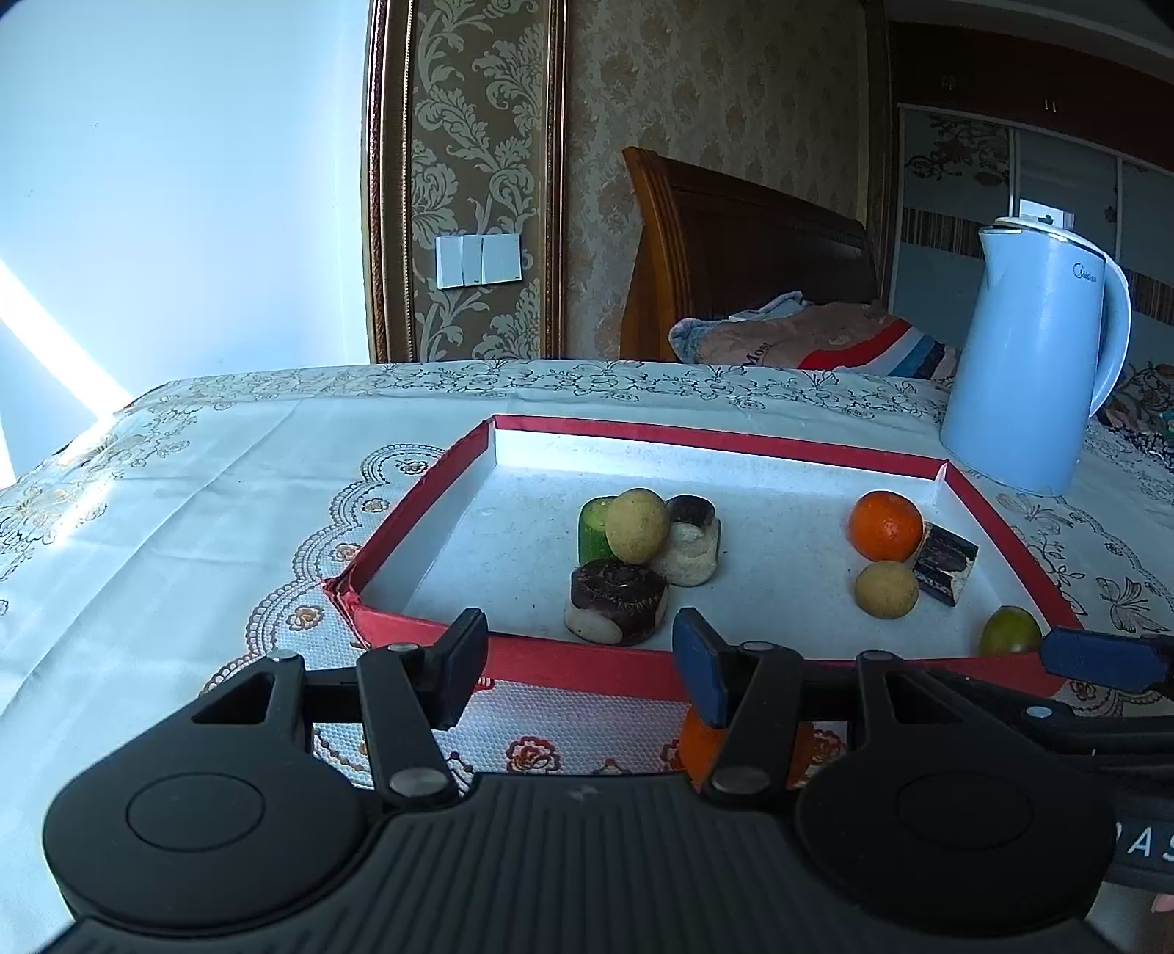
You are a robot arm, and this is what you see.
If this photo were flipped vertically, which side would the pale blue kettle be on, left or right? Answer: right
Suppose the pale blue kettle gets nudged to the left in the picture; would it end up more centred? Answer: yes
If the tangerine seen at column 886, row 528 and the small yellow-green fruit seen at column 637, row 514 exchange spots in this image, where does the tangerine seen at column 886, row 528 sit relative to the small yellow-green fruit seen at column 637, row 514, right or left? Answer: left
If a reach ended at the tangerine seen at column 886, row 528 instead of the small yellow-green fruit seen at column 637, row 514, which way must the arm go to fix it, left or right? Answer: left
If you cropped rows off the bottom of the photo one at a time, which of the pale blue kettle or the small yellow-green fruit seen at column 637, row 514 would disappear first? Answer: the small yellow-green fruit
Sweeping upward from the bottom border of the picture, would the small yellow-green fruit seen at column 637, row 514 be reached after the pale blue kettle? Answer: no
